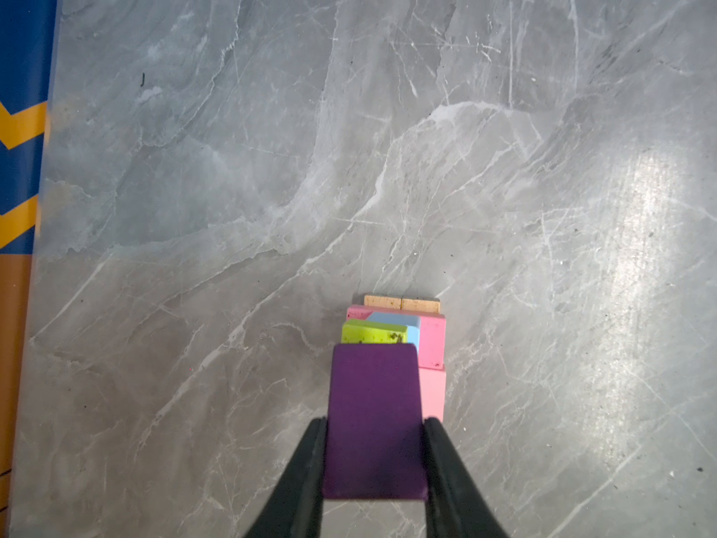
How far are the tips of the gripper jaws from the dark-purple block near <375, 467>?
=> 0.010 m.
